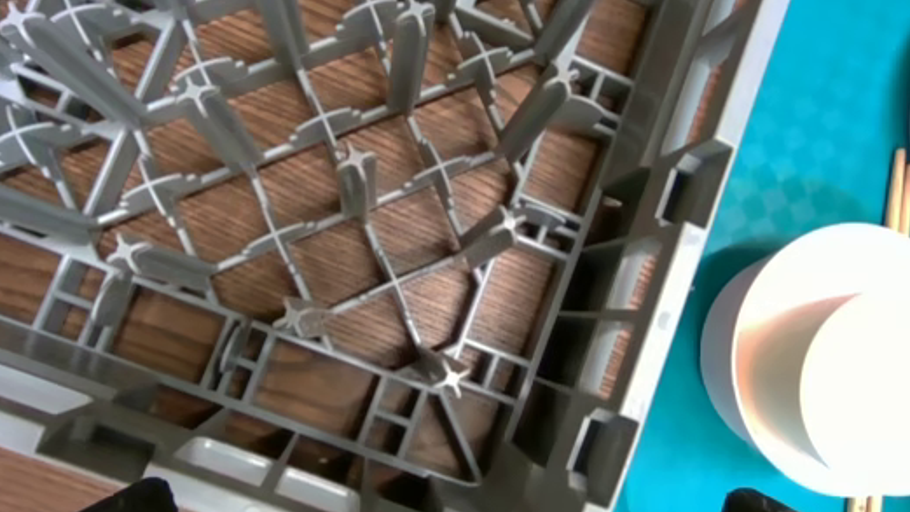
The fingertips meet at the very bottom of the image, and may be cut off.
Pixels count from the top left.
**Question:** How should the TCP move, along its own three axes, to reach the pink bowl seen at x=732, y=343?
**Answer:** 120 mm to the right, 46 mm down and 139 mm forward

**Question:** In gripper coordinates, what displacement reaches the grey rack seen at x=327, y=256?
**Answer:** 57 mm to the left, 22 mm down and 177 mm forward

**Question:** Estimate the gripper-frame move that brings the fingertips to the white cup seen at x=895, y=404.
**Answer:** 162 mm to the right, 48 mm down and 98 mm forward

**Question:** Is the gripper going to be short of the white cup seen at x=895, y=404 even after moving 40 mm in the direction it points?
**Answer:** Yep

